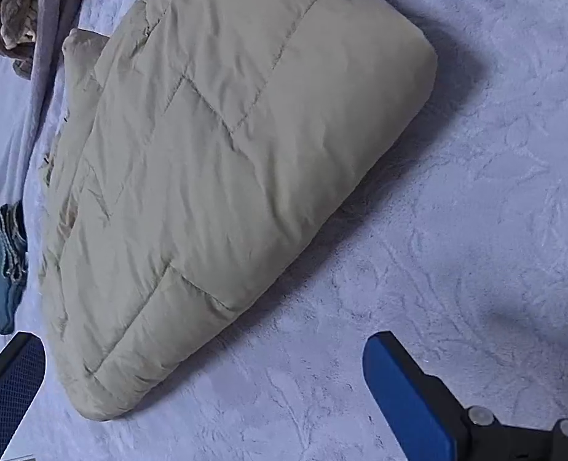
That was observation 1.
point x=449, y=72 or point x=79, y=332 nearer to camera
Point x=449, y=72
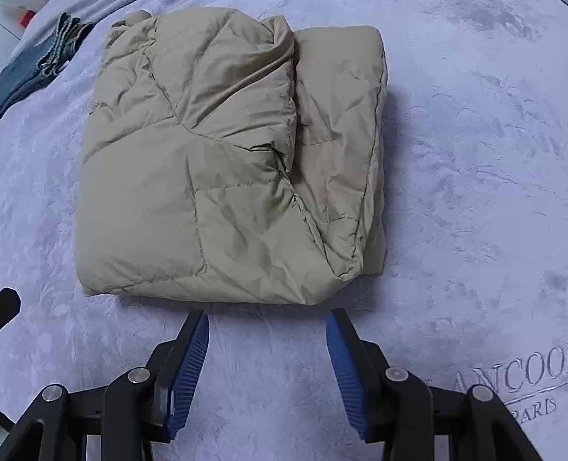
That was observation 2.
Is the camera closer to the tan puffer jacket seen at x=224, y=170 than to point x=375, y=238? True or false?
True
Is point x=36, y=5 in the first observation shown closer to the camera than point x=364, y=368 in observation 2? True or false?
False
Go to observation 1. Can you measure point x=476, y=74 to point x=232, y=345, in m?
0.239 m
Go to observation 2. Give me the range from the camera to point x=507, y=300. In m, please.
0.200 m
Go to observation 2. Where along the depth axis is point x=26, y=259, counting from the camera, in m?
0.351 m
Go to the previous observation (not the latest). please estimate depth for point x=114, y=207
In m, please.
0.245 m
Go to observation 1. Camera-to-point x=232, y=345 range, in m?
0.275 m
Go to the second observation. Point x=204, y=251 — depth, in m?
0.176 m
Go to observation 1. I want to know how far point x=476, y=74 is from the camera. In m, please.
0.149 m
